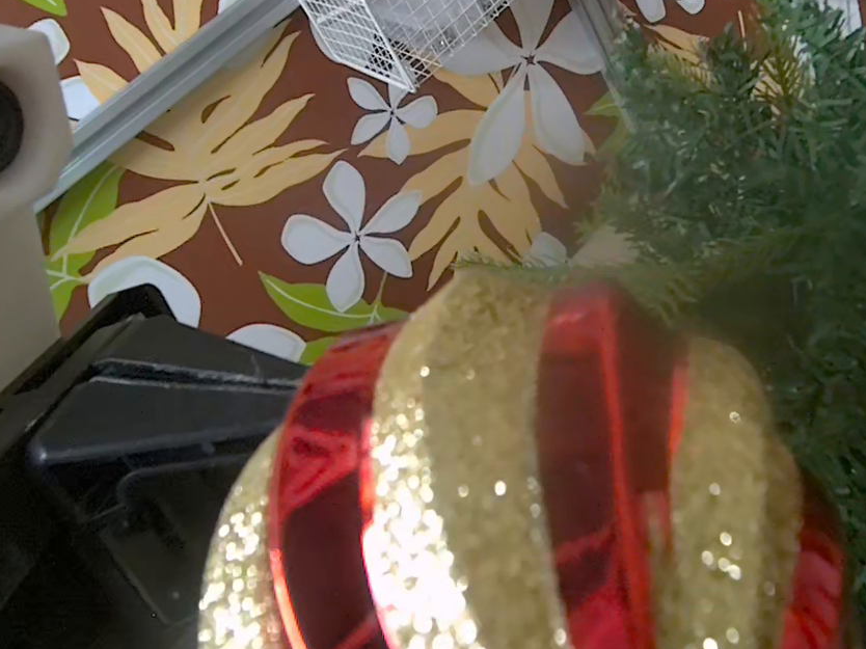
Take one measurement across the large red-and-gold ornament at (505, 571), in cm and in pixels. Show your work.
Actual span ≈ 6.2 cm
Edge pixels: (206, 571), (844, 571)
Apparent span = 844 - 206 = 638 px
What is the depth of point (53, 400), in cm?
14.7
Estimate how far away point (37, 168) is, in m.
0.14
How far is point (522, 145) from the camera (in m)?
0.82
